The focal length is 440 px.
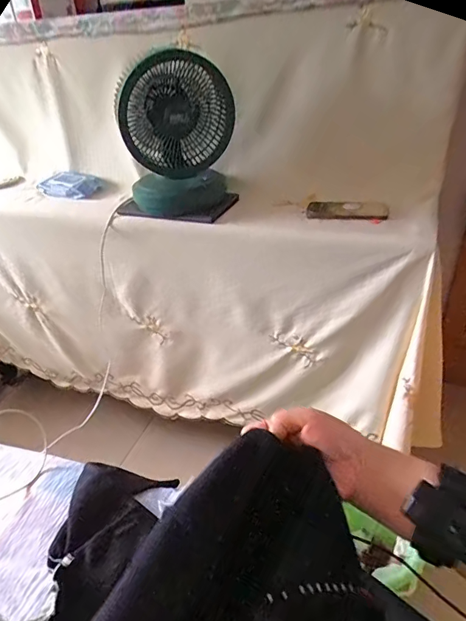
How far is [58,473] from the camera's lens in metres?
0.67

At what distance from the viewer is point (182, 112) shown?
35.30 inches

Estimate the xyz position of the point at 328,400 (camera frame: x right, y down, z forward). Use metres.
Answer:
(0.227, 0.213, 1.033)

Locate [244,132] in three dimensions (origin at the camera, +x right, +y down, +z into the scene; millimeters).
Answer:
(27, -422, 1030)

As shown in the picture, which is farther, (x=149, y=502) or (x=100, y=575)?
(x=149, y=502)

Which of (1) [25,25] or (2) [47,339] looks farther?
(2) [47,339]

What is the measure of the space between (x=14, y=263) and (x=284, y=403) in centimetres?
82.1

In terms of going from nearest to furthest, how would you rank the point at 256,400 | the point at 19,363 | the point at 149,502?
the point at 149,502 → the point at 256,400 → the point at 19,363

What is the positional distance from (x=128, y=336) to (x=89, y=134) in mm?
568

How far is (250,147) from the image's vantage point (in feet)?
3.48

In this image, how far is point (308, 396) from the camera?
41.97 inches

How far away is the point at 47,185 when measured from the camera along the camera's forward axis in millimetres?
1181

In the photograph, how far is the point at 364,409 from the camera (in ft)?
3.33

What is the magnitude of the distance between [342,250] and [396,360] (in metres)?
0.27

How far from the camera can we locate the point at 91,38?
1069 mm

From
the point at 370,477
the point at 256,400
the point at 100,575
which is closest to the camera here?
the point at 370,477

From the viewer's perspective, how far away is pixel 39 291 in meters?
1.23

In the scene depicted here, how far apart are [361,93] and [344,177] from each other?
28.5 centimetres

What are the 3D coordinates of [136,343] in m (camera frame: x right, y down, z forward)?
(-0.263, 0.090, 1.187)

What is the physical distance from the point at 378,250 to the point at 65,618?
2.399 feet

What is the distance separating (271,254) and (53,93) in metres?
0.78

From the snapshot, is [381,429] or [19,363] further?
[19,363]

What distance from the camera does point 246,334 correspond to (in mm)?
1028
